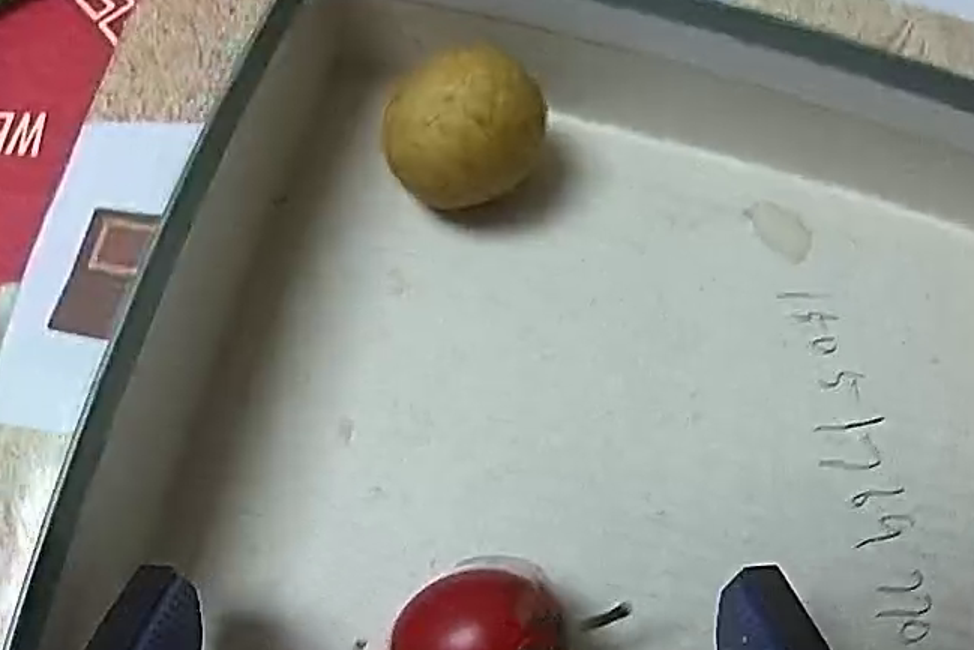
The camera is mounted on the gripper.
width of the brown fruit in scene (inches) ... 1.1
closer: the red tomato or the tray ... red tomato
